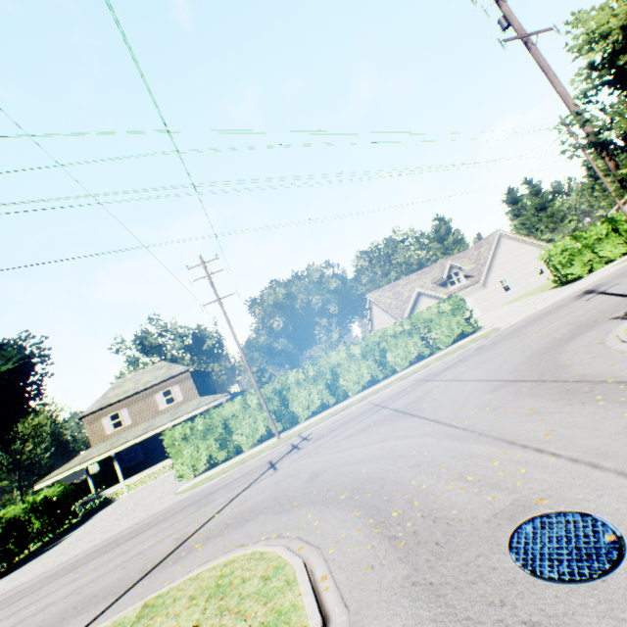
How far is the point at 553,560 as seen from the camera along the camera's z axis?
11.2 feet

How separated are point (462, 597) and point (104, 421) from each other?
34.3m

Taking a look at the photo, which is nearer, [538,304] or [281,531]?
[281,531]

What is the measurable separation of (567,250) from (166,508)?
31517 mm

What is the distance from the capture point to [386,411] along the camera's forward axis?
12.9m

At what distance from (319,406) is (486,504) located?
51.9ft

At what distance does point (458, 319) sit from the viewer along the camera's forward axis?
22469 mm

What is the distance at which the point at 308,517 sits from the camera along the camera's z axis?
7035 millimetres

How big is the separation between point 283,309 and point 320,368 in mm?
48385

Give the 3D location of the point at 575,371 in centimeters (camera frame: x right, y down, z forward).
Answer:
(666, 148, 797)

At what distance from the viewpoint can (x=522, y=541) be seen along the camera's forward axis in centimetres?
384

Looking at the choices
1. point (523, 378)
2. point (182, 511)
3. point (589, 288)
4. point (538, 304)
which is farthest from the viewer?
point (538, 304)

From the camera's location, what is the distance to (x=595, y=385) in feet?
22.3

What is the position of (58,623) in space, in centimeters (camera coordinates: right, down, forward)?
(-638, 775, 783)

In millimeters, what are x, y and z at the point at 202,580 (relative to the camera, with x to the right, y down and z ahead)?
(-2250, 5402, 6344)

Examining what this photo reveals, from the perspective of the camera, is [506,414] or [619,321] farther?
[619,321]

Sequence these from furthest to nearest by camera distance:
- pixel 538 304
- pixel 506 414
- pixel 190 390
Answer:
pixel 190 390 → pixel 538 304 → pixel 506 414

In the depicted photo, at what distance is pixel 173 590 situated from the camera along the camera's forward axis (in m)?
6.50

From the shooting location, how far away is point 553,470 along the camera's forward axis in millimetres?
4816

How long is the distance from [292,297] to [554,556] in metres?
69.9

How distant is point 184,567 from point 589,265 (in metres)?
32.4

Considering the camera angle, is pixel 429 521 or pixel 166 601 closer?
pixel 429 521

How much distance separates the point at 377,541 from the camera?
514 centimetres
